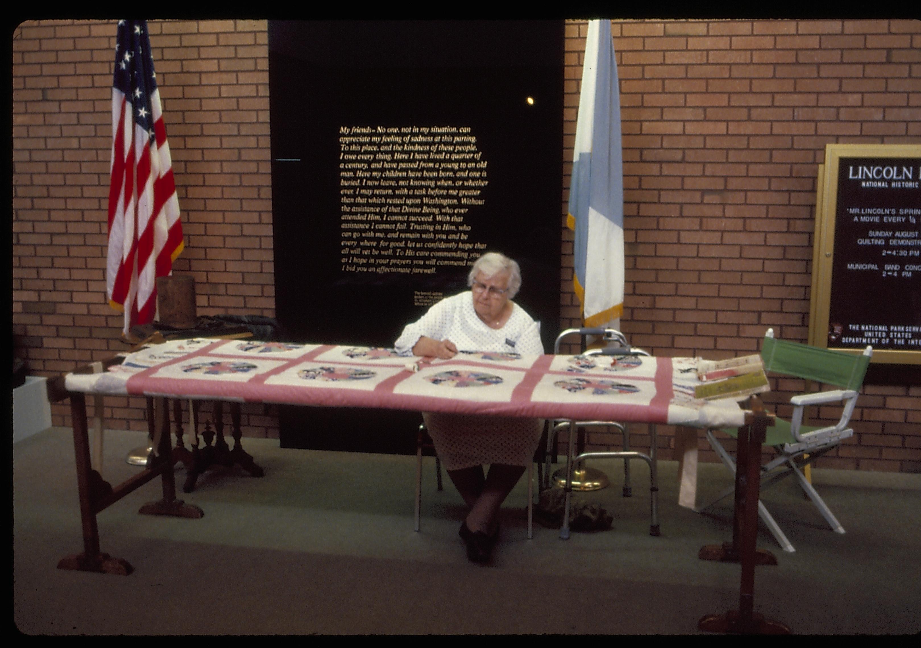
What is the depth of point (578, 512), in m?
3.443
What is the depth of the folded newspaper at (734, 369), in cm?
285.2
